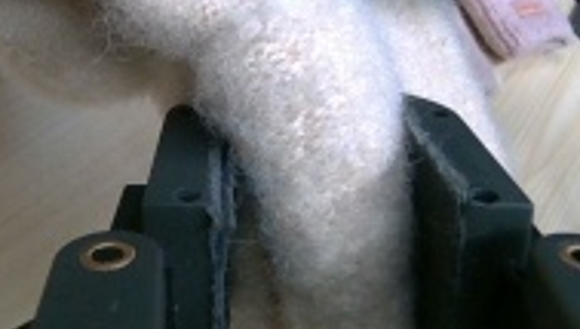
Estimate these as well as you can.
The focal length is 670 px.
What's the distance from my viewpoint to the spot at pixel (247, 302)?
Maybe 0.093 metres.

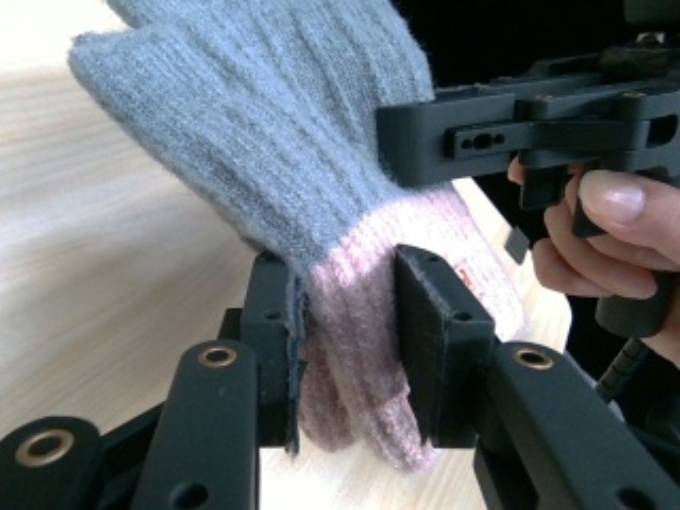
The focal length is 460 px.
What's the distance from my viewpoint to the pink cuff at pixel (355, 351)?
Maybe 0.095 metres.

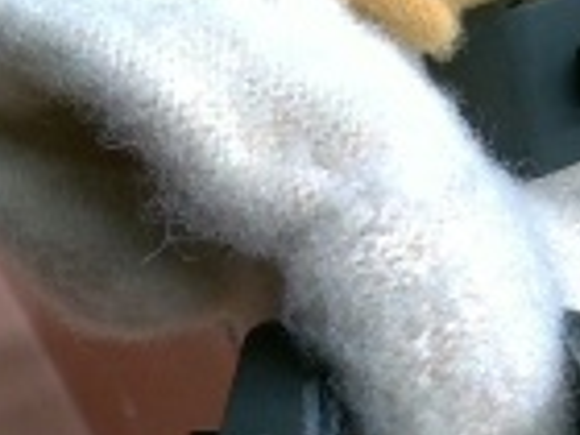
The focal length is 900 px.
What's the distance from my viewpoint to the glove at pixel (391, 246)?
Maybe 0.086 metres.

